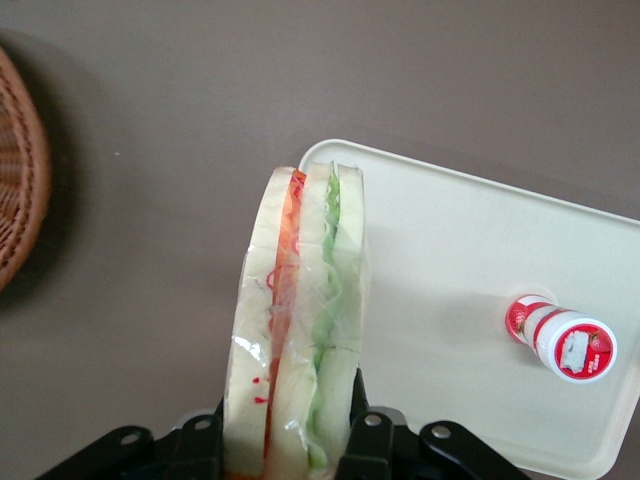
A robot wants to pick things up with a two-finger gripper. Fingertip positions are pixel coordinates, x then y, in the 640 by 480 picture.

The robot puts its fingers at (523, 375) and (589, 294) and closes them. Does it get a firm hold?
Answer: Yes

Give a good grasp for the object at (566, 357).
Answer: [[535, 374], [584, 300]]

